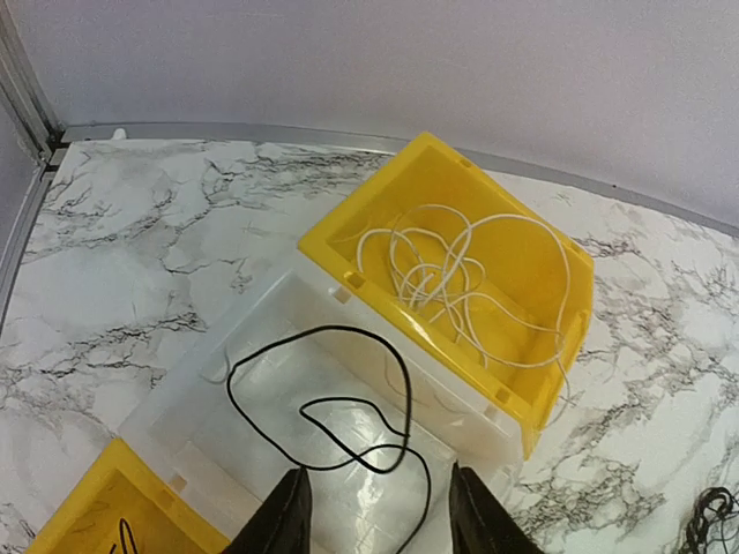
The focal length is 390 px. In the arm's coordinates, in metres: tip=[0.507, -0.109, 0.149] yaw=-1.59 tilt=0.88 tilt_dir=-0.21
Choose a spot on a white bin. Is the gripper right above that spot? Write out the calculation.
White bin: at (232, 487)
Where the gripper would land: (331, 468)
Error right in the image ≈ -0.059 m
Error up in the image ≈ -0.015 m
Image right, in the arm's axes = (cos(yaw), sin(yaw)) = (cos(-1.59), sin(-1.59)) = (-0.019, -1.000)
Image up, in the arm's axes = (-sin(yaw), cos(yaw)) = (1.000, -0.019)
Move = error right × image right + error up × image up = -0.059 × (-0.019, -1.000) + (-0.015) × (1.000, -0.019) = (-0.014, 0.059) m
Target = tip + move = (0.507, -0.109) + (-0.014, 0.059) = (0.493, -0.050) m
Length of the move = √((-0.014)² + 0.059²) = 0.061 m
Lined up (within 0.02 m)? 0.061 ≥ 0.02, so no
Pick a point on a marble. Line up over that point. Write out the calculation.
Marble: at (155, 231)
Where the gripper would land: (331, 468)
Error right in the image ≈ -0.137 m
Error up in the image ≈ 0.154 m
Image right, in the arm's axes = (cos(yaw), sin(yaw)) = (cos(-1.59), sin(-1.59)) = (-0.019, -1.000)
Image up, in the arm's axes = (-sin(yaw), cos(yaw)) = (1.000, -0.019)
Move = error right × image right + error up × image up = -0.137 × (-0.019, -1.000) + 0.154 × (1.000, -0.019) = (0.157, 0.134) m
Target = tip + move = (0.507, -0.109) + (0.157, 0.134) = (0.664, 0.025) m
Length of the move = √(0.157² + 0.134²) = 0.206 m
Lined up before moving (within 0.02 m)? 0.206 ≥ 0.02, so no
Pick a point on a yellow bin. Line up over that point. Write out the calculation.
Yellow bin: at (520, 254)
Where the gripper would land: (331, 468)
Error right in the image ≈ 0.119 m
Error up in the image ≈ 0.131 m
Image right, in the arm's axes = (cos(yaw), sin(yaw)) = (cos(-1.59), sin(-1.59)) = (-0.019, -1.000)
Image up, in the arm's axes = (-sin(yaw), cos(yaw)) = (1.000, -0.019)
Move = error right × image right + error up × image up = 0.119 × (-0.019, -1.000) + 0.131 × (1.000, -0.019) = (0.129, -0.121) m
Target = tip + move = (0.507, -0.109) + (0.129, -0.121) = (0.636, -0.230) m
Length of the move = √(0.129² + (-0.121)²) = 0.177 m
Lined up before moving (within 0.02 m)? 0.177 ≥ 0.02, so no
